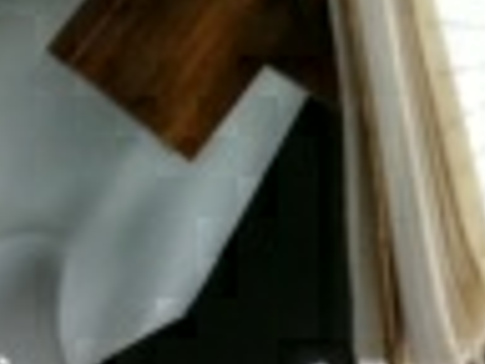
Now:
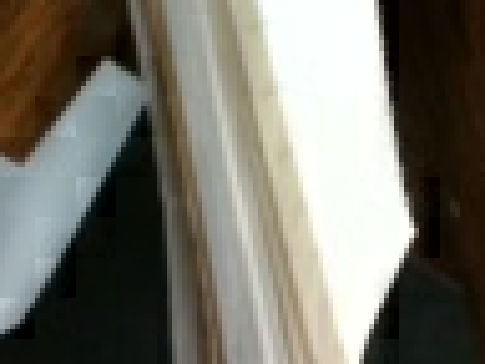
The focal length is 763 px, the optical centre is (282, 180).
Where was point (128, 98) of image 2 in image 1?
[286, 103]
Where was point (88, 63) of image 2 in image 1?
[250, 67]
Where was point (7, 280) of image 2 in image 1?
[173, 272]
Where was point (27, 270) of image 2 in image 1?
[190, 265]
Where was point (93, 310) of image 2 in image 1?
[246, 311]
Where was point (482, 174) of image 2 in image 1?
out of view
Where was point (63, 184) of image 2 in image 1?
[224, 185]
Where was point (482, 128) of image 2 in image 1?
out of view
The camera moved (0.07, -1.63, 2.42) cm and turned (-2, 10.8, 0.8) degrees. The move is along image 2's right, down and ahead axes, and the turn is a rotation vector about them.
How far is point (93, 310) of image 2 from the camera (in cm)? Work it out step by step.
Same point in image 1: (246, 311)
Lens distortion: small
Corrected for the turn = (246, 311) rotated by (2, -10.8, -0.8) degrees = (101, 288)
Parallax in y = 288 - 310 = -22 px
Pixels from centre = 288 - 180 = 108 px
Depth = (focal length × move down - pixels from centre × move ahead) / parallax = (763 × (-1.63) - 108 × 2.42) / (-22) = (-1243.69 - 261.36) / (-22) = -1505.05 / (-22) = 68.4 cm
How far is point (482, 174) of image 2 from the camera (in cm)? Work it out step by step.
Same point in image 1: out of view, so can't triangulate
Estimated depth ≈ 29.6 cm
